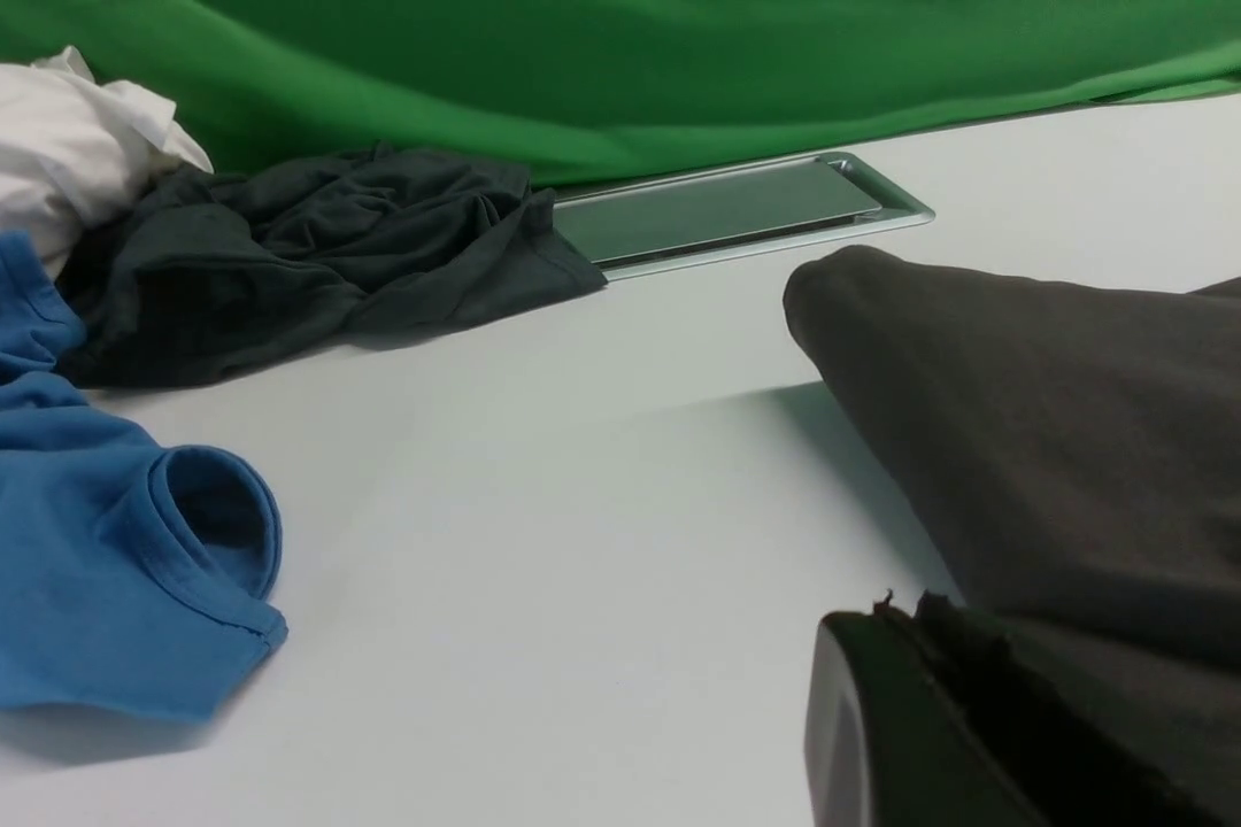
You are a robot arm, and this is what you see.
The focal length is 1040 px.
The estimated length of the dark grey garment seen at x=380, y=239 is 24.4 centimeters.
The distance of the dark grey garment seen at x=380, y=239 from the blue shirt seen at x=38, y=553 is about 23.9 centimeters.
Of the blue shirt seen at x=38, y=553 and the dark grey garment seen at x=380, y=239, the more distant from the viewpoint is the dark grey garment.
